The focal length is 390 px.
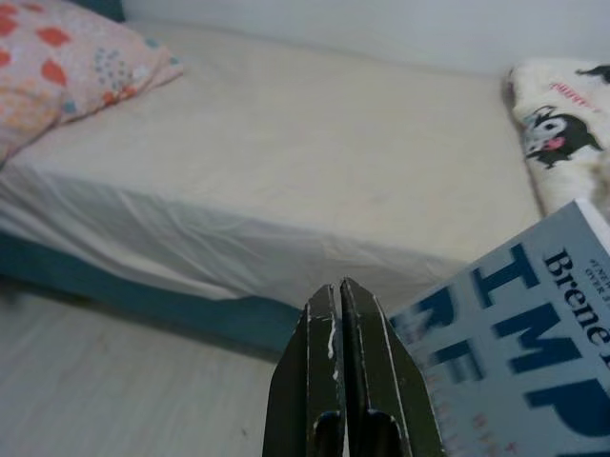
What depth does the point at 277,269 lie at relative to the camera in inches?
25.32

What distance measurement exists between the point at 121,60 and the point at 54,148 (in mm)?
284

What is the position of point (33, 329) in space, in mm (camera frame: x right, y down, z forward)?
(-674, 250, 948)

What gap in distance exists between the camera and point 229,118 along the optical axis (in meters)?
0.853

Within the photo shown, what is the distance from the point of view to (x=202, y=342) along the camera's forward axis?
94.5 cm

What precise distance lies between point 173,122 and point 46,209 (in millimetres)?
299

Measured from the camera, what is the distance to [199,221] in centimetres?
63.4

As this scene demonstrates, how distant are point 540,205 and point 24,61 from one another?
3.231ft

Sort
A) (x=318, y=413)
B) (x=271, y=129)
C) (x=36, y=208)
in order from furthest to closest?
(x=271, y=129) > (x=36, y=208) > (x=318, y=413)

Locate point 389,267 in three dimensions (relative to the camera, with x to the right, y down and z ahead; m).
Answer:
(0.126, 0.059, 0.593)

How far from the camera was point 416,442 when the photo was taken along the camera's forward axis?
64 mm

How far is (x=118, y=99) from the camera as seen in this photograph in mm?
874

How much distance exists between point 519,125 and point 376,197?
495 mm

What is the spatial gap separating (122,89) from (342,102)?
0.514m

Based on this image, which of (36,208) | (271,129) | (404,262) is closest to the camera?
(404,262)

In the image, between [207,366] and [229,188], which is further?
[207,366]

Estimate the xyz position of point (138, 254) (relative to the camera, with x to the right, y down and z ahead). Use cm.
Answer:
(-30.5, 4.7, 69.8)

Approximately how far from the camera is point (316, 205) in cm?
65.5

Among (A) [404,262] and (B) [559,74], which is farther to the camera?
(B) [559,74]

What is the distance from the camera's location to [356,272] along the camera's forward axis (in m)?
0.610

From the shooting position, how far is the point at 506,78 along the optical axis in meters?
1.075

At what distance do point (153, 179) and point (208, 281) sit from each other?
20.3cm
